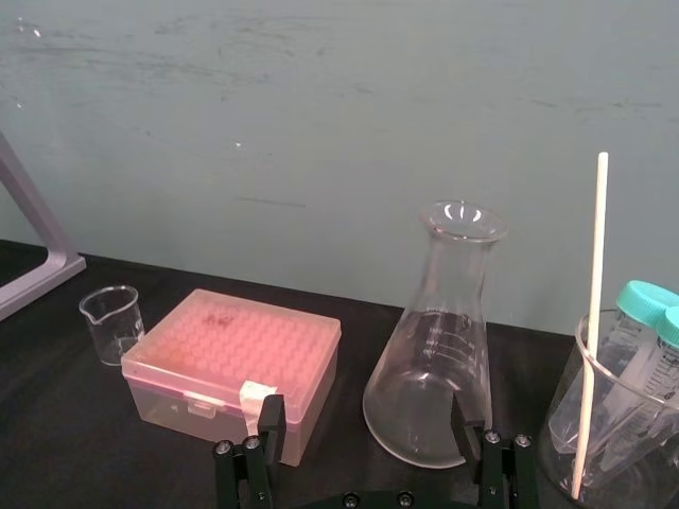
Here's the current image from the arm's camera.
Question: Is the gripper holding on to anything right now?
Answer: No, its jaws are open and nothing appears to be held between them.

Question: Estimate the distance from the camera to pixel 91,370. [cm] No need to be exact. Return JSON.
Answer: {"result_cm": 31}

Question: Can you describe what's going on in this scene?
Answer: Some lab-style items are set out on a dark surface in front of a scuffed grey wall. From left to right there is a small clear beaker, a box with a pink lid, a conical flask, and a larger clear container holding teal-capped tubes and a thin pale stick. Black gripper jaws reach in from the bottom, and part of a light-coloured frame shows at the left edge.

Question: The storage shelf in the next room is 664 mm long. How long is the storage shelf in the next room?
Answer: 664 mm

Question: distance camera the pale stick at pixel 592,318
[cm] No need to be exact. Return JSON.
Answer: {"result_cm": 23}

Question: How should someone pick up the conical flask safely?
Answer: Grip it gently but securely around the neck or body, since it looks like glass and could break if knocked or squeezed hard.

